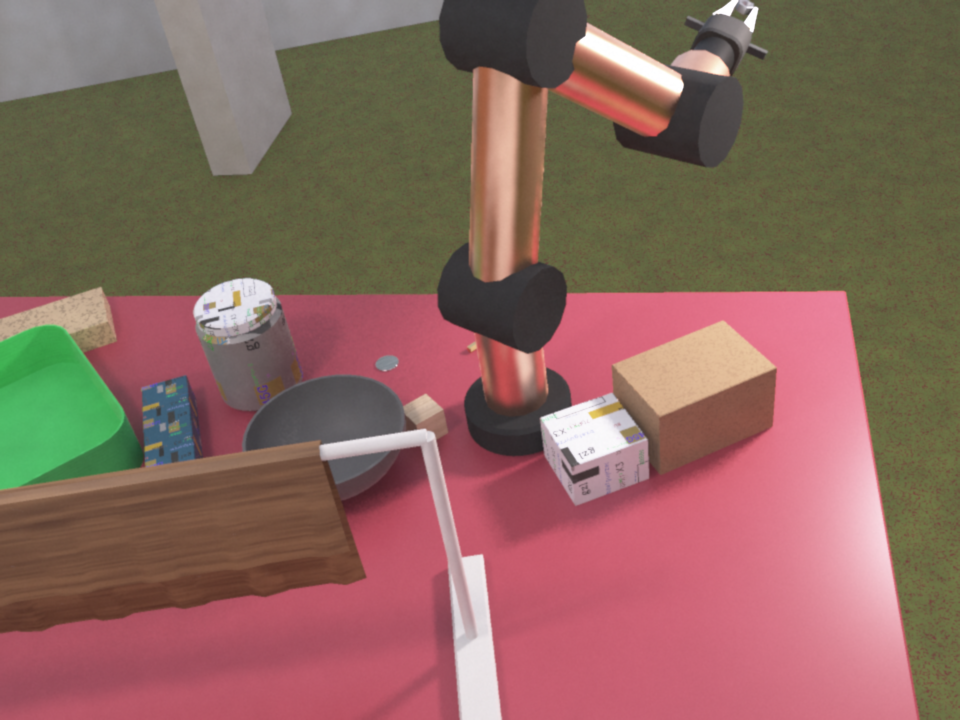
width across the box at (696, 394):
13 centimetres
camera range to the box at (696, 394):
88 centimetres
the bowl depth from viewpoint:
101 centimetres
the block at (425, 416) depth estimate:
97 centimetres
